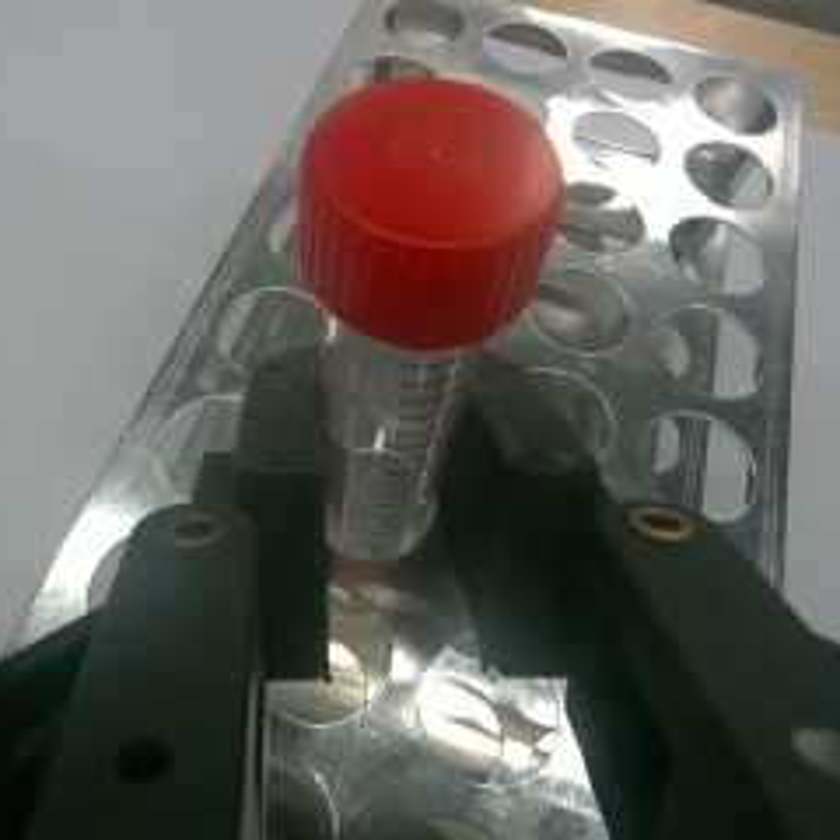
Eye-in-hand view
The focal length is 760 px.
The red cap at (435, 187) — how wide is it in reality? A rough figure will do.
Close to 0.02 m.
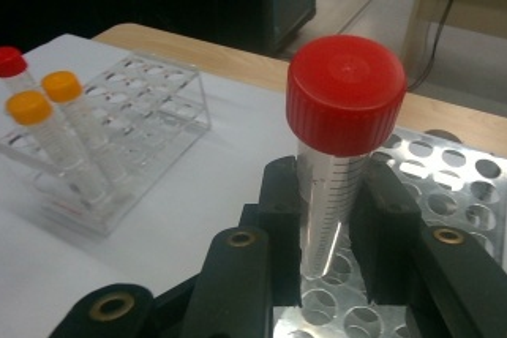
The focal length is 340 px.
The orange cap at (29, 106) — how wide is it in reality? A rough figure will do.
Close to 0.02 m.
